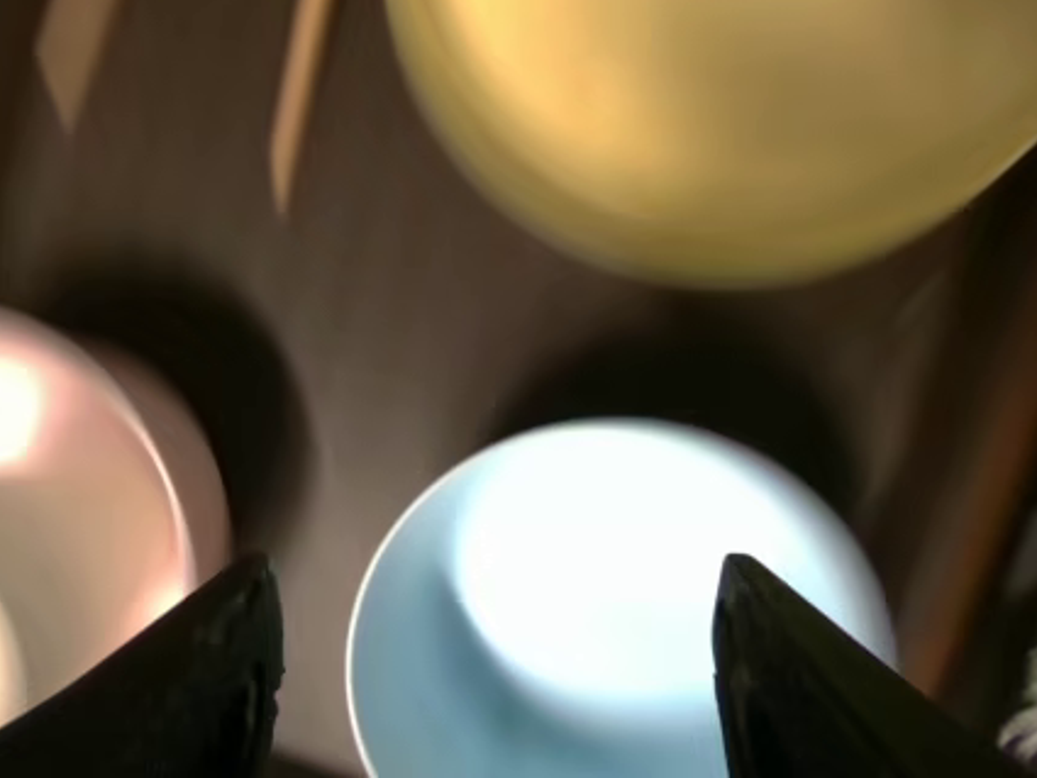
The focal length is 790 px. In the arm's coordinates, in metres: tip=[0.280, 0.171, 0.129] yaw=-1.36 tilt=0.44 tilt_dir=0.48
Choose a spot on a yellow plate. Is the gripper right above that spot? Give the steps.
Yellow plate: at (730, 81)
Spot straight below the gripper: (544, 464)
Offset right in the image ≈ 0.051 m
Offset up in the image ≈ 0.105 m
Image right, in the arm's axes = (cos(yaw), sin(yaw)) = (cos(-1.36), sin(-1.36)) = (0.209, -0.978)
Image up, in the arm's axes = (-sin(yaw), cos(yaw)) = (0.978, 0.209)
Move = offset right * image right + offset up * image up = 0.051 * (0.209, -0.978) + 0.105 * (0.978, 0.209) = (0.113, -0.028) m
Target = tip + move = (0.280, 0.171) + (0.113, -0.028) = (0.393, 0.143) m
Distance to move = sqrt(0.113^2 + (-0.028)^2) = 0.116 m
Lined up (within 0.02 m)? 0.116 >= 0.02, so no
